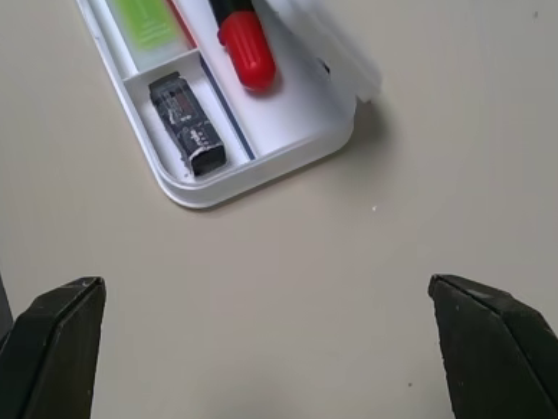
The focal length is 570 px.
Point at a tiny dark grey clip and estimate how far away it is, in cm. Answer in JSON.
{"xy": [186, 123], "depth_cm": 23.2}
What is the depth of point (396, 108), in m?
0.24
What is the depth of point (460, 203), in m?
0.22
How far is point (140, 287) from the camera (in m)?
0.22
